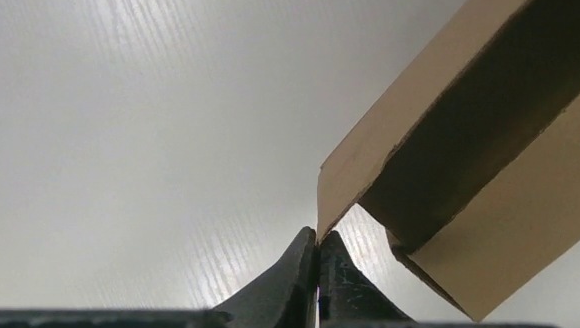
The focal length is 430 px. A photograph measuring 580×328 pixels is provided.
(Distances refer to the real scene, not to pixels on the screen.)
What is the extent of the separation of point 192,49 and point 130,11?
39 millimetres

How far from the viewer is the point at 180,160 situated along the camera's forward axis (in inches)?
10.52

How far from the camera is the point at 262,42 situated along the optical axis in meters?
0.245

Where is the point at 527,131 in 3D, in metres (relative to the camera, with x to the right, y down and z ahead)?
(0.090, -0.012, 0.154)

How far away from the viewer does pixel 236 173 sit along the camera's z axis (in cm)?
26.3

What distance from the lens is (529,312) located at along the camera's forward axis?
0.830ft

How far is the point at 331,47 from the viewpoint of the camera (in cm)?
23.9

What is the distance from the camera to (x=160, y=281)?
0.944 feet

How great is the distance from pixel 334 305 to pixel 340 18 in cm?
18.8

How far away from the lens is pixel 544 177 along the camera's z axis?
0.474ft

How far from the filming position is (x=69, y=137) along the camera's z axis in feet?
0.902

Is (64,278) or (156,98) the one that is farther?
(64,278)

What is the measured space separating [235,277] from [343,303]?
208 mm

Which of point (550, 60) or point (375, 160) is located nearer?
point (375, 160)

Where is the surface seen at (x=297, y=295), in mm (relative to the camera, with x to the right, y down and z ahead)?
(2, 27, 87)

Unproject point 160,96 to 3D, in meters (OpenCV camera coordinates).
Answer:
(-0.074, -0.039, 0.261)

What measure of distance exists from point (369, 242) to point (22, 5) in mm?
240

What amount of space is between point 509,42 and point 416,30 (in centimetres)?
7.7

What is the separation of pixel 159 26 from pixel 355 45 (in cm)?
10.9

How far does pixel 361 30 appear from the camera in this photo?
23.5 centimetres

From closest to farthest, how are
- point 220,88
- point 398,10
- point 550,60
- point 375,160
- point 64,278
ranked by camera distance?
1. point 375,160
2. point 550,60
3. point 398,10
4. point 220,88
5. point 64,278

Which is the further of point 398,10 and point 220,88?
point 220,88

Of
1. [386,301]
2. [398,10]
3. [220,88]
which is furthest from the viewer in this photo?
[220,88]
